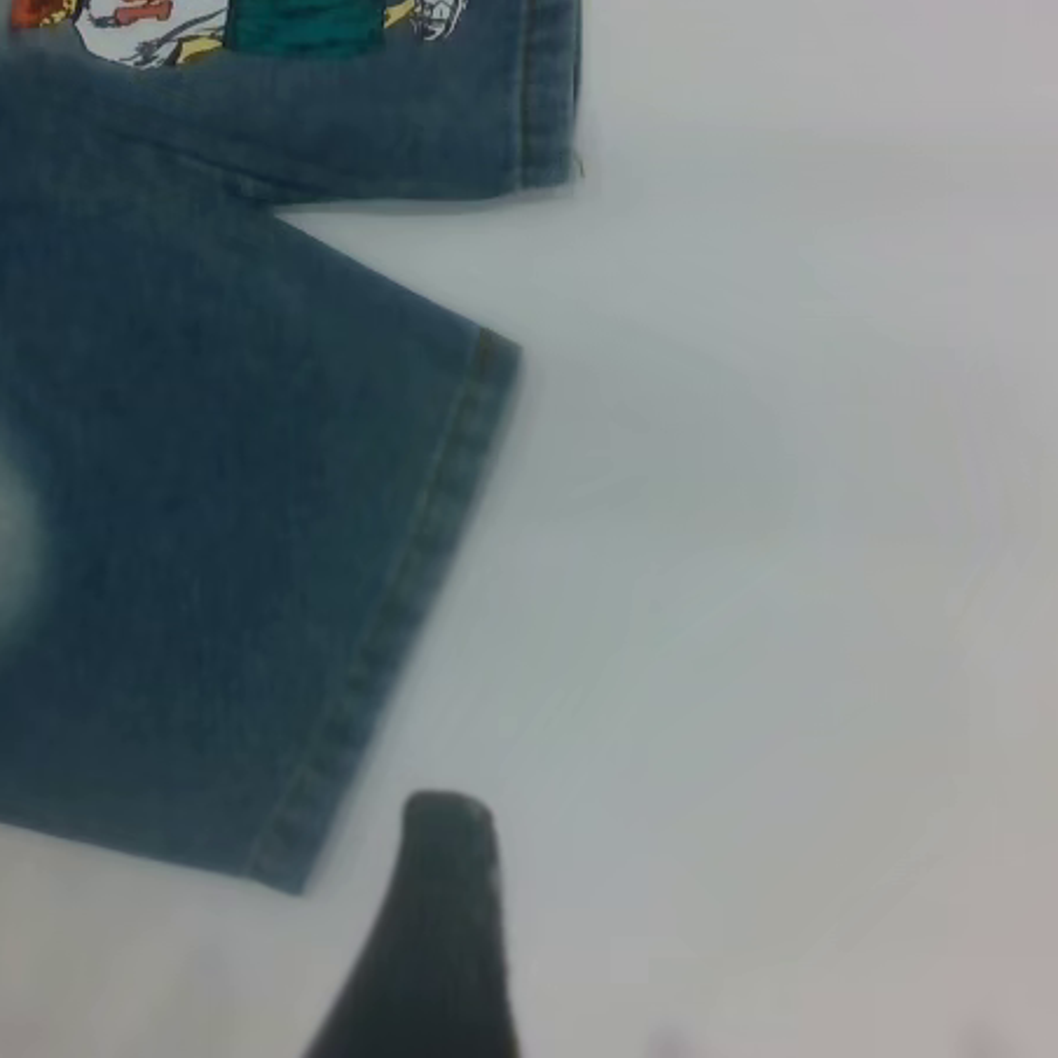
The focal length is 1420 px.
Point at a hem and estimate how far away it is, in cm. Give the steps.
Location: (284, 853)
Edges: (270, 885), (512, 342)
Apparent size = √((512 - 270)² + (885 - 342)²) = 594 px
Actual size ≈ 18.2 cm
Depth = focal length × actual size / apparent size = 1420 × 18.2 / 594 = 43.5 cm
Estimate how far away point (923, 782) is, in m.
0.39
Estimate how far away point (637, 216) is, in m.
0.46
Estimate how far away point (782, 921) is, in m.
0.38
